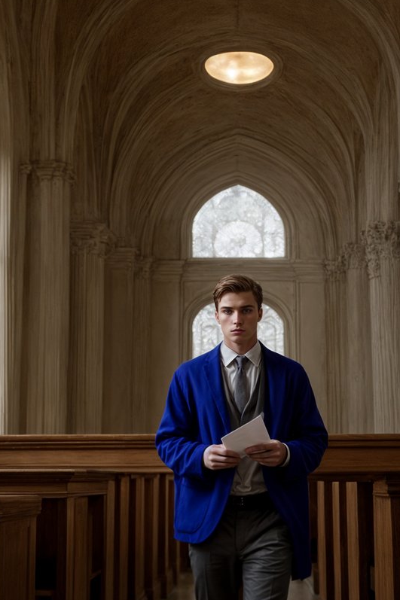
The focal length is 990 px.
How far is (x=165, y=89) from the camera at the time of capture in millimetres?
23482

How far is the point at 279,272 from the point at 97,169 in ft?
19.7

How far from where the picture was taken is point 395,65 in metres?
18.0

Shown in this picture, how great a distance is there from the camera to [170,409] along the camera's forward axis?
3847 millimetres

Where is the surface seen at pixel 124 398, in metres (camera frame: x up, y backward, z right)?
(-2.37, -23.85, -1.80)

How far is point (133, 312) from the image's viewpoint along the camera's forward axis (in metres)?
25.0

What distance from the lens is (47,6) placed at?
16.2 m

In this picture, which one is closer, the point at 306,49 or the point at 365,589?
the point at 365,589

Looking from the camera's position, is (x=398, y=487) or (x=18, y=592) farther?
(x=398, y=487)

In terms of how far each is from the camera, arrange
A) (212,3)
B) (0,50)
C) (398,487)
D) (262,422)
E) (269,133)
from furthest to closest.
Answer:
(269,133), (212,3), (0,50), (398,487), (262,422)

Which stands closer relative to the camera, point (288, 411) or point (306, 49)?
point (288, 411)

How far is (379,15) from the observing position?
18287mm

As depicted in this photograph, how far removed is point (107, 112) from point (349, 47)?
559 centimetres

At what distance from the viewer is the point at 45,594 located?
15.2ft

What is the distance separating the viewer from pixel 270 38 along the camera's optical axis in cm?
2172

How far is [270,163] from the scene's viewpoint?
26419 mm

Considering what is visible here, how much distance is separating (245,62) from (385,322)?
674 centimetres

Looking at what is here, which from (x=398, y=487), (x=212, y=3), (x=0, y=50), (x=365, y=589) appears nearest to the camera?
(x=398, y=487)

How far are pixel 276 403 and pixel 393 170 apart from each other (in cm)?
1670

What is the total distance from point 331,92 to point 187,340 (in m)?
7.22

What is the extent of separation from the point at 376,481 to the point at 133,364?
19984 millimetres

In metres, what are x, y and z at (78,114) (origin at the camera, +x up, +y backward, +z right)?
(3.92, -21.14, -2.56)

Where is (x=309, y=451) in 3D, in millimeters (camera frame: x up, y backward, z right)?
(-561, -3665, 405)
